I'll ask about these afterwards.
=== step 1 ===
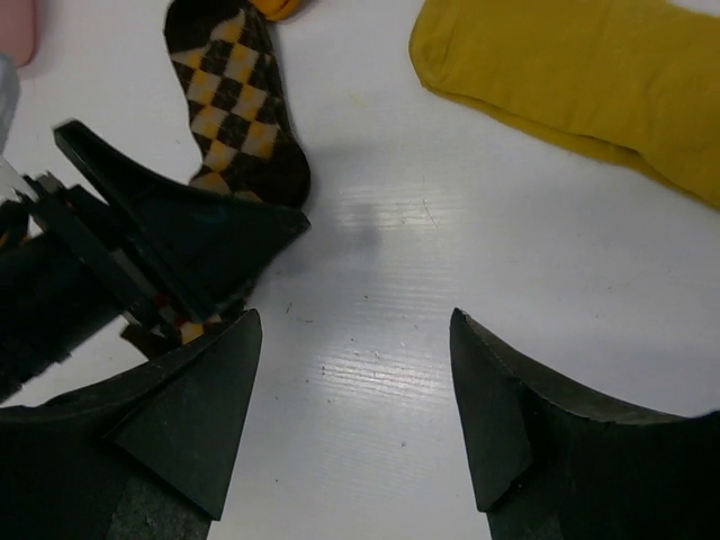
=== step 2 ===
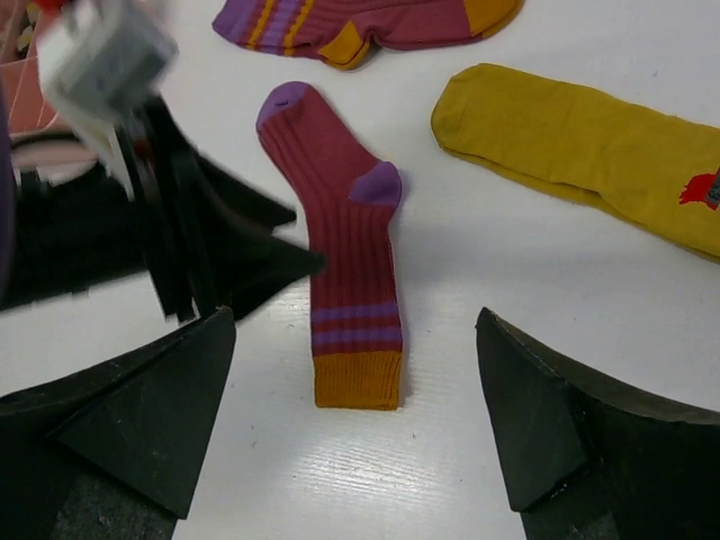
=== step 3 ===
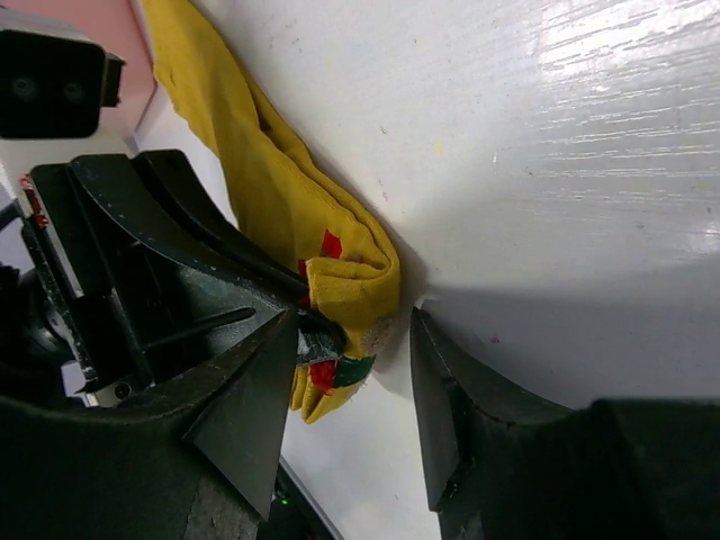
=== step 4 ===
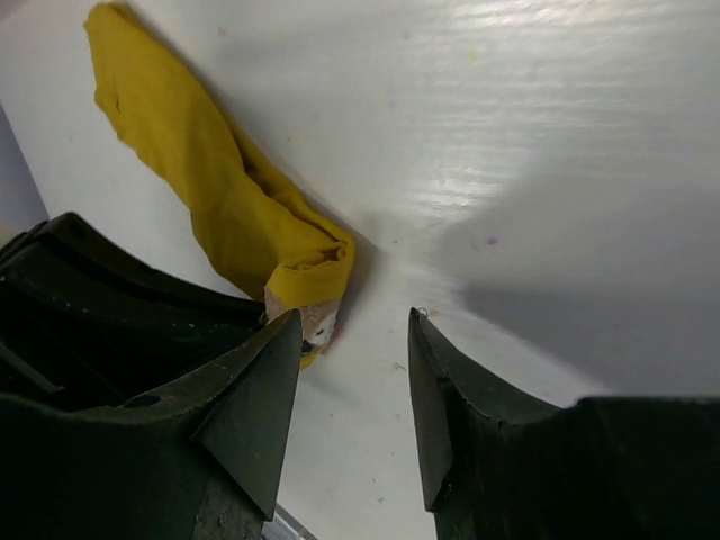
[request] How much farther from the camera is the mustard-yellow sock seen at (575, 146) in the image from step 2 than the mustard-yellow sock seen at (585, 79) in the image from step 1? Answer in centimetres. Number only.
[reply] 8.7
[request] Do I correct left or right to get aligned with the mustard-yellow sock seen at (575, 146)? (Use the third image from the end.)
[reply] right
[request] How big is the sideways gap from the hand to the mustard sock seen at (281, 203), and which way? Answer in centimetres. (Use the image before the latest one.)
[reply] 3.0 left
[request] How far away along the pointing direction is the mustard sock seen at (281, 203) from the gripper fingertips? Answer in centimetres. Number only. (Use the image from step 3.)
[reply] 5.3
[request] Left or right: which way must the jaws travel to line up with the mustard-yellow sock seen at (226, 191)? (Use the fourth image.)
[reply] left
